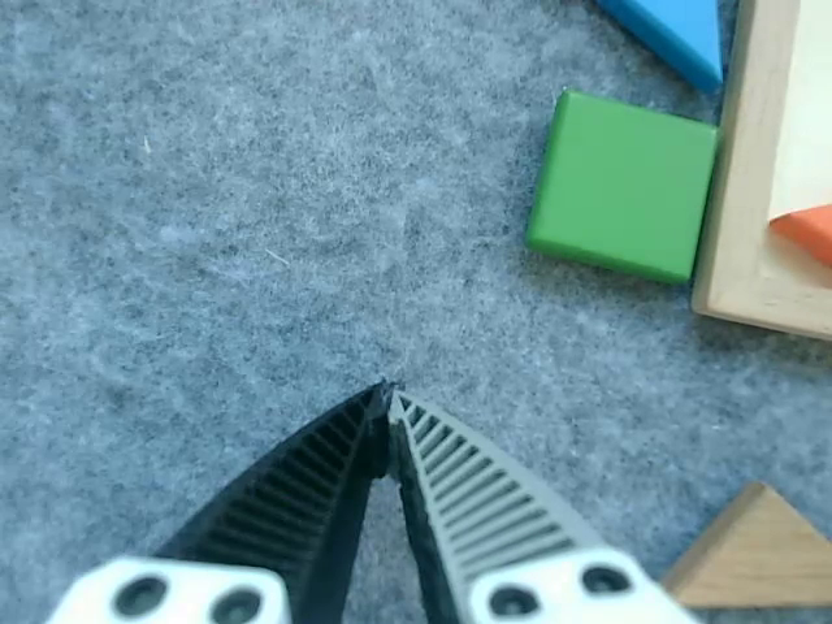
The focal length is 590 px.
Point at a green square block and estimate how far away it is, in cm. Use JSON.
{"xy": [624, 182], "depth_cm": 12.6}
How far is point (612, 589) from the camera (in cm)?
7.2
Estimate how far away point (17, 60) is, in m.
0.139
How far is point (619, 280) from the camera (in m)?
0.134
